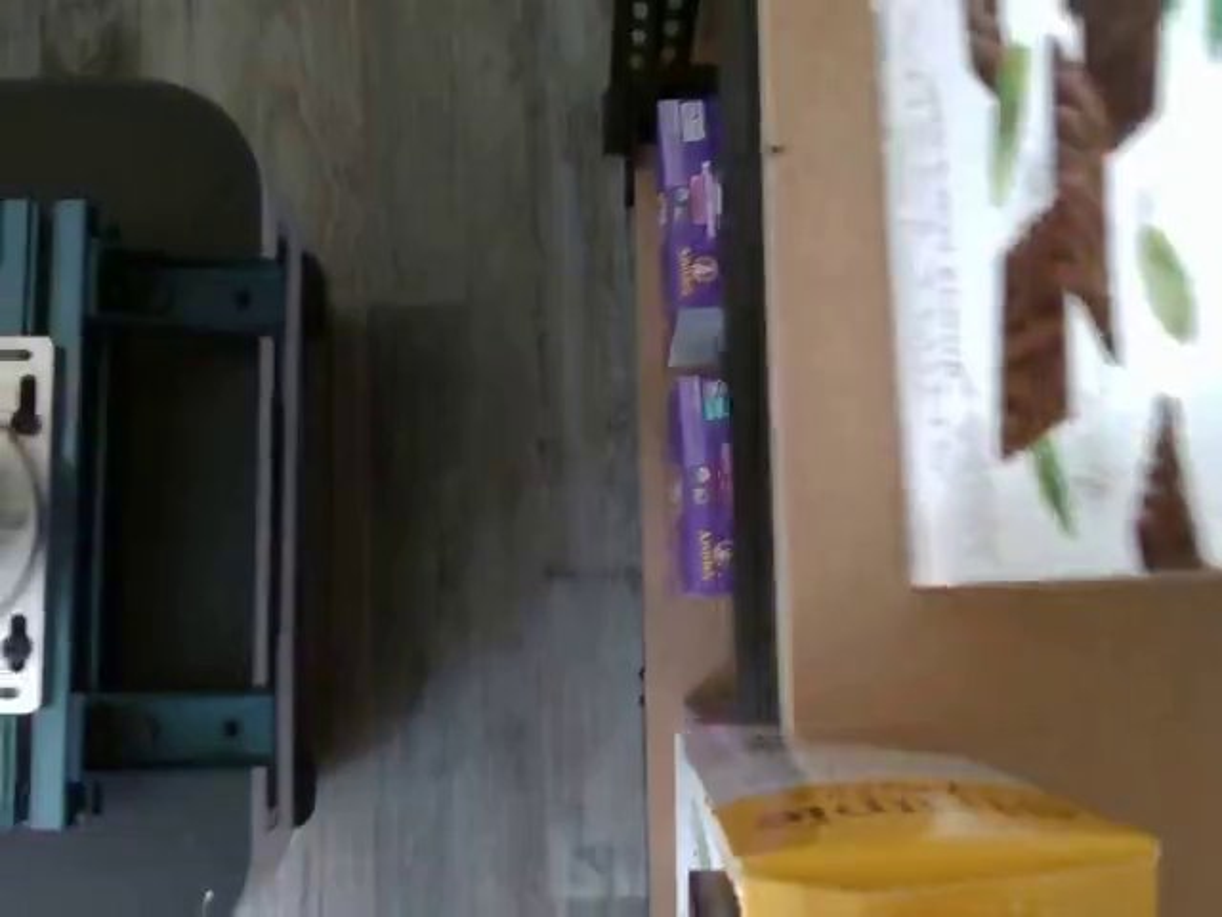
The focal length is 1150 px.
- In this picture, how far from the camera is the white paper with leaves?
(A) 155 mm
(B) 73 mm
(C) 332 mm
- (A)
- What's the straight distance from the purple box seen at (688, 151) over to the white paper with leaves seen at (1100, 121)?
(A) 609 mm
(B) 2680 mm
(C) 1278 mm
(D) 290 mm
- (A)
